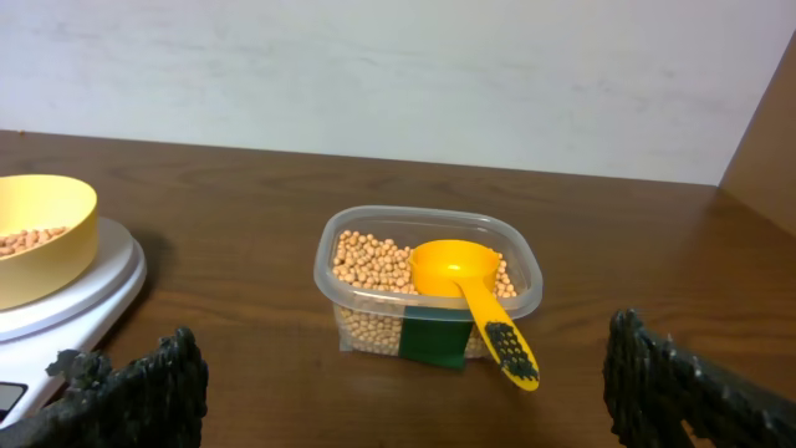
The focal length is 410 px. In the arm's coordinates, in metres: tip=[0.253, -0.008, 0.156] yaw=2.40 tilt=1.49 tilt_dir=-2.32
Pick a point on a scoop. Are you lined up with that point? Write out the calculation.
Scoop: at (463, 280)
Spot straight below the gripper: below the picture
Error right in the picture ≈ 0.052 m
Error up in the picture ≈ 0.149 m
Picture right, in the arm's axes = (cos(yaw), sin(yaw)) = (cos(2.40), sin(2.40)) = (-0.737, 0.675)
Picture up, in the arm's axes = (-sin(yaw), cos(yaw)) = (-0.675, -0.737)
Move = error right × picture right + error up × picture up = 0.052 × (-0.737, 0.675) + 0.149 × (-0.675, -0.737) = (-0.139, -0.075) m
Goal = tip + move = (0.253, -0.008) + (-0.139, -0.075) = (0.114, -0.083) m
Length of the move = √((-0.139)² + (-0.075)²) = 0.158 m
Lined up (within 0.02 m)? 0.158 ≥ 0.02, so no
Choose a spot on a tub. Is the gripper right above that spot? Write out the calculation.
Tub: at (434, 336)
Spot straight below the gripper: below the picture
Error right in the picture ≈ 0.037 m
Error up in the picture ≈ 0.136 m
Picture right, in the arm's axes = (cos(yaw), sin(yaw)) = (cos(2.40), sin(2.40)) = (-0.737, 0.675)
Picture up, in the arm's axes = (-sin(yaw), cos(yaw)) = (-0.675, -0.737)
Move = error right × picture right + error up × picture up = 0.037 × (-0.737, 0.675) + 0.136 × (-0.675, -0.737) = (-0.119, -0.075) m
Goal = tip + move = (0.253, -0.008) + (-0.119, -0.075) = (0.134, -0.083) m
Length of the move = √((-0.119)² + (-0.075)²) = 0.141 m
Lined up (within 0.02 m)? 0.141 ≥ 0.02, so no
